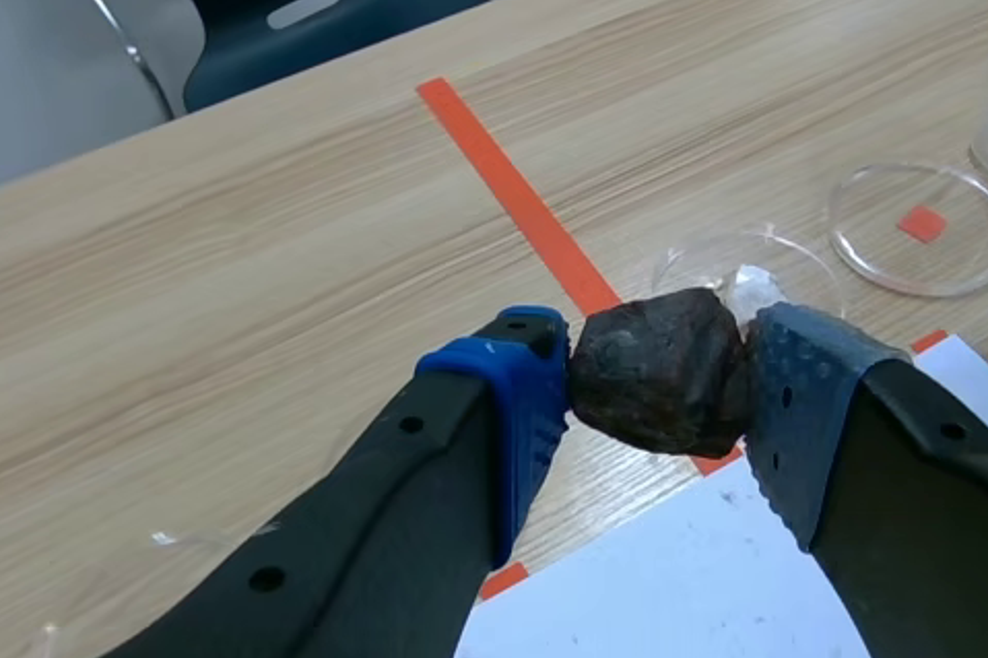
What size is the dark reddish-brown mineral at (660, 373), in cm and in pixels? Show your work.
Physical size ≈ 2.8 cm
Endpoints: (570, 373), (749, 373)
Size in the image = 749 − 570 = 179 px
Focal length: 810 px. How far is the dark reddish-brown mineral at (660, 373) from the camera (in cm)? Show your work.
Distance from the camera = focal length × physical size ÷ size in the image = 810 × 2.8 ÷ 179 = 12.7 cm
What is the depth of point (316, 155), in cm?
47.4
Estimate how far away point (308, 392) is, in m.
0.370
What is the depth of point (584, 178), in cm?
44.7
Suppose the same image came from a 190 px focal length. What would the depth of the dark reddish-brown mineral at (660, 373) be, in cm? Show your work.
Distance from the camera = focal length × physical size ÷ size in the image = 190 × 2.8 ÷ 179 = 3.0 cm
